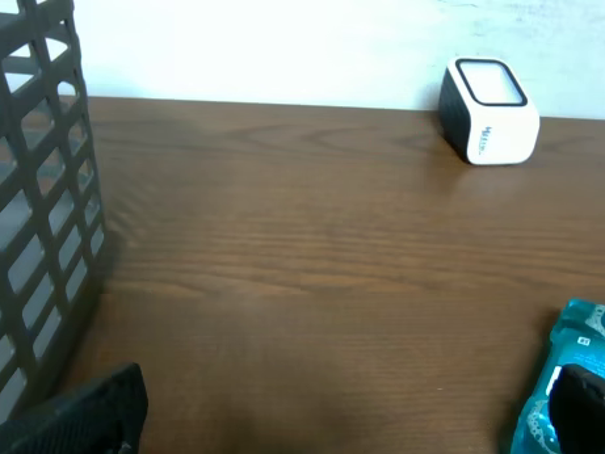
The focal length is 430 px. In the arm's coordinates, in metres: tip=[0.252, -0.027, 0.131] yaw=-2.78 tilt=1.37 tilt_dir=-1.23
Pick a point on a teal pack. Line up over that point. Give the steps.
Teal pack: at (603, 340)
Spot straight below the gripper: below the image
Gap right in the image ~ 0.165 m
Gap up in the image ~ 0.109 m
Image right, in the arm's axes = (cos(yaw), sin(yaw)) = (cos(-2.78), sin(-2.78)) = (-0.935, -0.354)
Image up, in the arm's axes = (-sin(yaw), cos(yaw)) = (0.354, -0.935)
Move = gap right * image right + gap up * image up = 0.165 * (-0.935, -0.354) + 0.109 * (0.354, -0.935) = (-0.116, -0.160) m
Goal = tip + move = (0.252, -0.027) + (-0.116, -0.160) = (0.136, -0.187) m
Distance to move = sqrt((-0.116)**2 + (-0.160)**2) = 0.198 m
Lined up before the move (within 0.02 m)? 0.198 >= 0.02, so no
